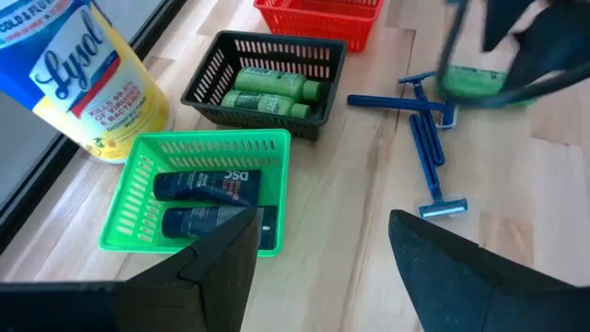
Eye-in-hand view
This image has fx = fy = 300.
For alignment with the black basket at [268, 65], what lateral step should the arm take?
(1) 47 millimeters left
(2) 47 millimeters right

(1)

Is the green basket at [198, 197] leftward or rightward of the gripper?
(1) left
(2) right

(1)

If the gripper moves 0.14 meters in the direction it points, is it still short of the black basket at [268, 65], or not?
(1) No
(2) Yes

(2)

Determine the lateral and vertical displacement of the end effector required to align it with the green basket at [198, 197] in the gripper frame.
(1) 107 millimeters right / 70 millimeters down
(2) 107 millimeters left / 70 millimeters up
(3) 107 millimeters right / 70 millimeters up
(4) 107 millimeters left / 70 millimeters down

(4)

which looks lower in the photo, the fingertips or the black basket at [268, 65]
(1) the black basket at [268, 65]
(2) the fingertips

(2)

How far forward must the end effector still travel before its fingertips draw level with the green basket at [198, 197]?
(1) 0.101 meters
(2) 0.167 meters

(2)

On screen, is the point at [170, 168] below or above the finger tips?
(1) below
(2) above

(2)

